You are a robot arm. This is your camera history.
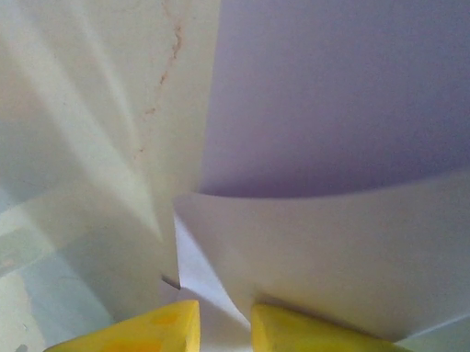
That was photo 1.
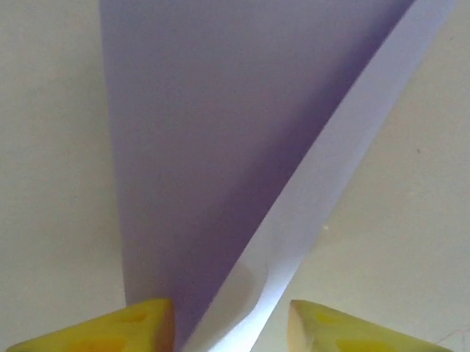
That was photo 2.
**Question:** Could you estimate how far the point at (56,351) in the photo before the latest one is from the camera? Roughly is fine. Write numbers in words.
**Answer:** Six centimetres

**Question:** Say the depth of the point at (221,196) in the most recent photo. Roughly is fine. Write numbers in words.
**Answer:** Ten centimetres

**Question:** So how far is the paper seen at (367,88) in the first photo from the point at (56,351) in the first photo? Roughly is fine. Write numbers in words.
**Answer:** Seven centimetres

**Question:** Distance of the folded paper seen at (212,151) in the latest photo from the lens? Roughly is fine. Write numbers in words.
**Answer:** Nine centimetres

